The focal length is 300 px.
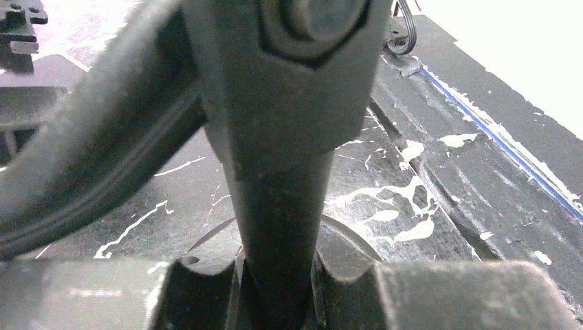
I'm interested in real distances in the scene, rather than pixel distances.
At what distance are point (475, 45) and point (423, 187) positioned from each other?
0.201m

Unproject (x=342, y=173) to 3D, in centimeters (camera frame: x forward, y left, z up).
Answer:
(19.5, -3.7, -0.4)

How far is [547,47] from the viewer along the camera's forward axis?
0.962 ft

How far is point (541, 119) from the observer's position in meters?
0.226

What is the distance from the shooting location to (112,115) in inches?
1.59

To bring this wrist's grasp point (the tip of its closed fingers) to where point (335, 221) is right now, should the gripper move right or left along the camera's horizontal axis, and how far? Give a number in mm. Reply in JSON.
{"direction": "right", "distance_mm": 31}

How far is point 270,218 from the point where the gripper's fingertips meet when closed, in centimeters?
9.4

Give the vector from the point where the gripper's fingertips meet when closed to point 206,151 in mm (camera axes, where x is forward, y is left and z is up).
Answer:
(58, 53, 29)

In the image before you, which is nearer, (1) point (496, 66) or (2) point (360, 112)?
(2) point (360, 112)

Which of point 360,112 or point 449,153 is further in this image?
point 449,153

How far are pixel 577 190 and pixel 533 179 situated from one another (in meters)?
0.023

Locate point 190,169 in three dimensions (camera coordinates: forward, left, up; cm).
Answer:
(19.8, 6.4, -0.1)

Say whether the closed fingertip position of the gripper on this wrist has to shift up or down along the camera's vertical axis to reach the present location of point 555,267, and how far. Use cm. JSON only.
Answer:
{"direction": "down", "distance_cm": 3.6}

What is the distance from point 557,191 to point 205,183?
0.222 metres

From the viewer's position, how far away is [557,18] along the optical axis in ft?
1.090

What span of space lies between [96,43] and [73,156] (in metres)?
0.334

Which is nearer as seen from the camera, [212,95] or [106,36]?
[212,95]

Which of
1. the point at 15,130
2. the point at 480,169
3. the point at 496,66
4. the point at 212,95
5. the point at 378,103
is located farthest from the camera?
the point at 496,66

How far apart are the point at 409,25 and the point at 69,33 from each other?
34.9 cm

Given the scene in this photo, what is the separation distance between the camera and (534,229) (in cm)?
17.1

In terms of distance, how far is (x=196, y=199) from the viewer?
0.603ft

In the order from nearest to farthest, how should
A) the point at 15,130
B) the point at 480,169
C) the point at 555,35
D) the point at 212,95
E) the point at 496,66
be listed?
the point at 212,95 → the point at 15,130 → the point at 480,169 → the point at 496,66 → the point at 555,35

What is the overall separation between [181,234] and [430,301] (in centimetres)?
15.9

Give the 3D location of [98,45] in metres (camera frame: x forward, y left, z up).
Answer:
(0.301, 0.192, 0.126)

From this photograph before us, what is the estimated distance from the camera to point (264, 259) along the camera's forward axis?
0.064 metres

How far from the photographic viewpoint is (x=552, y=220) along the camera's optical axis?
0.572ft

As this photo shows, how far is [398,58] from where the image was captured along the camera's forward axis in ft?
0.928
